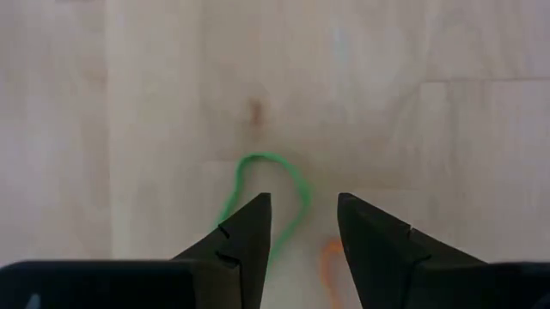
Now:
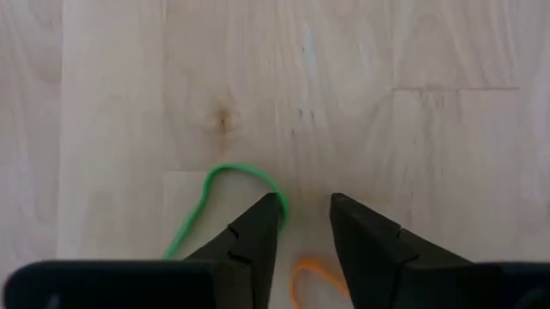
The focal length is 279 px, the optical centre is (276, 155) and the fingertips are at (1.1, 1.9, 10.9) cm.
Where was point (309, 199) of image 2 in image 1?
[336, 186]
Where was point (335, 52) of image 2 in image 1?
[364, 48]
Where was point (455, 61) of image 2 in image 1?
[484, 54]
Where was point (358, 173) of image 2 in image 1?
[383, 162]
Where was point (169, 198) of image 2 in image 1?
[208, 185]
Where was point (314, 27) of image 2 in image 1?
[343, 24]
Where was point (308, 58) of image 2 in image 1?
[338, 54]
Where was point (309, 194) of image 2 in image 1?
[336, 181]
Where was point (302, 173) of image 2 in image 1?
[330, 161]
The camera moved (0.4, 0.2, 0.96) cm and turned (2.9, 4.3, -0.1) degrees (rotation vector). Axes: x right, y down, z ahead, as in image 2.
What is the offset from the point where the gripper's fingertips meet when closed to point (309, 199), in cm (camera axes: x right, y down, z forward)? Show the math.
In image 1: (336, 186)
Lens distortion: small
Corrected for the turn = (336, 186) rotated by (-2.9, -4.3, 0.1) degrees = (315, 200)
Parallax in x = 315 − 309 = 6 px, too small to triangulate
Depth ≈ 11.2 cm
Right of the camera = (x − centre x) × depth ÷ focal length = (309 − 276) × 11.2 ÷ 279 = 1.3 cm
Down from the camera = (y − centre y) × depth ÷ focal length = (199 − 155) × 11.2 ÷ 279 = 1.8 cm
Offset = (right, down, depth) − fingertips = (1.3, 1.8, 11.2) − (1.1, 1.9, 10.9) = (0.2, -0.1, 0.3) cm
Between the fingers? yes
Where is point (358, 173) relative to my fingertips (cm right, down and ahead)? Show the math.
In image 1: (383, 162)
Lens distortion: small
Corrected for the turn = (383, 162) rotated by (-2.9, -4.3, 0.1) degrees = (360, 176)
Parallax in y = 176 − 173 = 3 px, too small to triangulate
Depth ≈ 11.0 cm
Right of the camera = (x − centre x) × depth ÷ focal length = (358 − 276) × 11.0 ÷ 279 = 3.2 cm
Down from the camera = (y − centre y) × depth ÷ focal length = (173 − 155) × 11.0 ÷ 279 = 0.7 cm
Offset = (right, down, depth) − fingertips = (3.2, 0.7, 11.0) − (1.1, 1.9, 10.9) = (2.1, -1.2, 0.1) cm
Between the fingers? maybe
